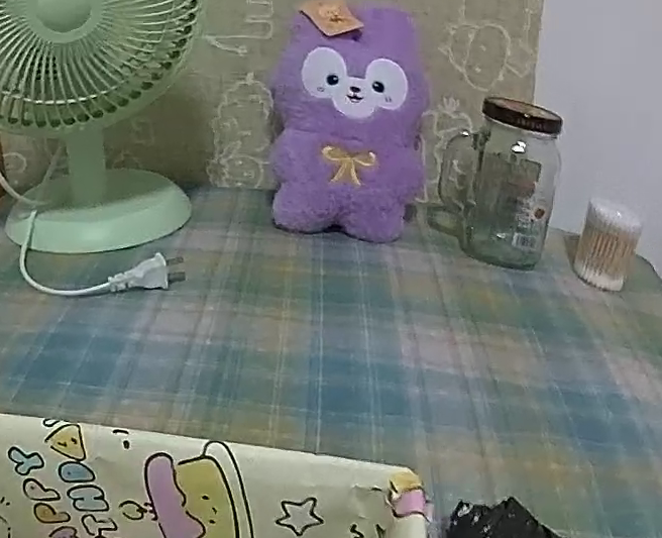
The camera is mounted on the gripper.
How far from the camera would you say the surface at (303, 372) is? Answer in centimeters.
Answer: 37cm
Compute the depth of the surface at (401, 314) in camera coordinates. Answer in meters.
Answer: 0.45m
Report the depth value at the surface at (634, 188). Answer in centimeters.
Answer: 64cm
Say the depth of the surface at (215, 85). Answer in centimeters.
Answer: 61cm
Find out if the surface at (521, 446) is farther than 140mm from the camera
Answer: yes
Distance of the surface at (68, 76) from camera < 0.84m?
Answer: yes
